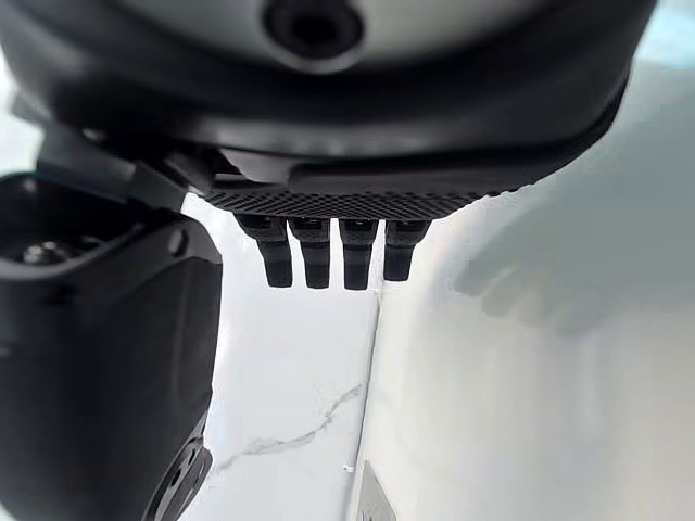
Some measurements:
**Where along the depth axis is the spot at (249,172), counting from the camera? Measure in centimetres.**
That's 6.3 cm.

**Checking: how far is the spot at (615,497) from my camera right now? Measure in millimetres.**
Maybe 74 mm.

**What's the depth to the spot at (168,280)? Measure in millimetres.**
About 61 mm.

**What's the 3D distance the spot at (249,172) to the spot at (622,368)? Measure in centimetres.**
About 9.6 cm, straight-line.

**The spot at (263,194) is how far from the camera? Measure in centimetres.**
Looks like 7.5 cm.

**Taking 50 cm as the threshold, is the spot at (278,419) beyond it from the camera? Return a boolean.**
false

